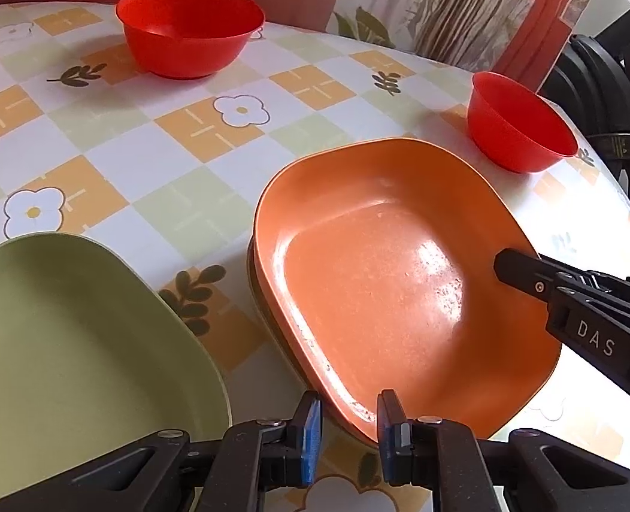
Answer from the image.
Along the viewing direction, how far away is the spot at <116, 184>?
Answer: around 0.247 meters
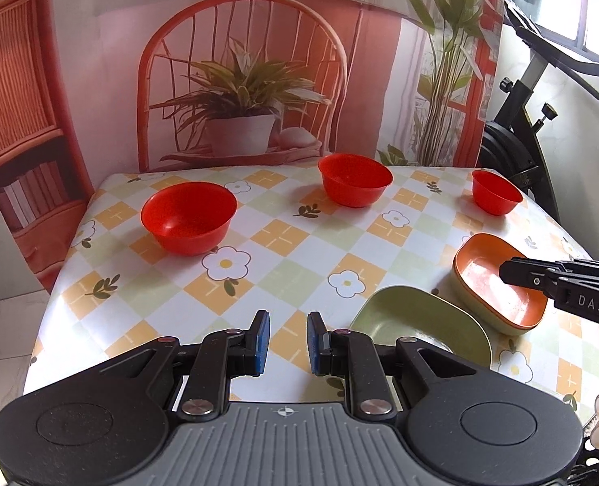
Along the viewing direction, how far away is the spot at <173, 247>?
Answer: around 0.323 meters
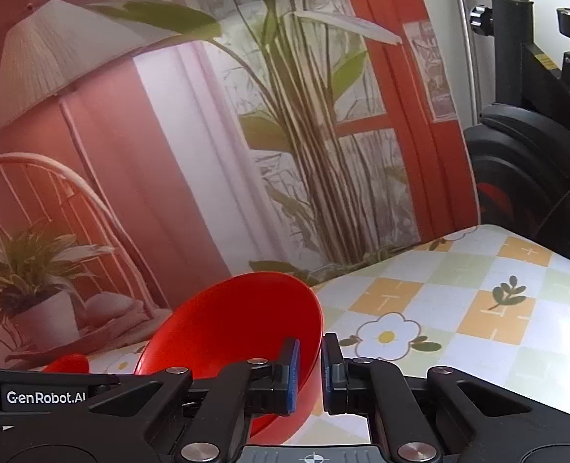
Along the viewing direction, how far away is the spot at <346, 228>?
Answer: around 0.539 meters
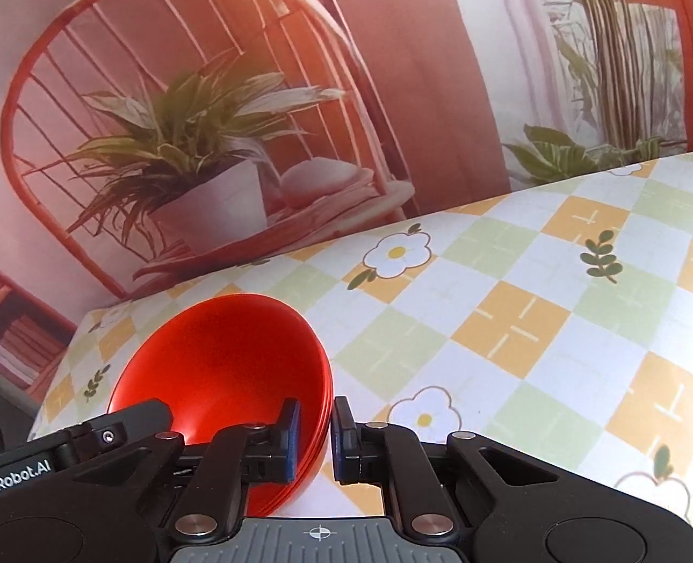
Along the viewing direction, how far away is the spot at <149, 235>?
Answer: around 0.465 meters
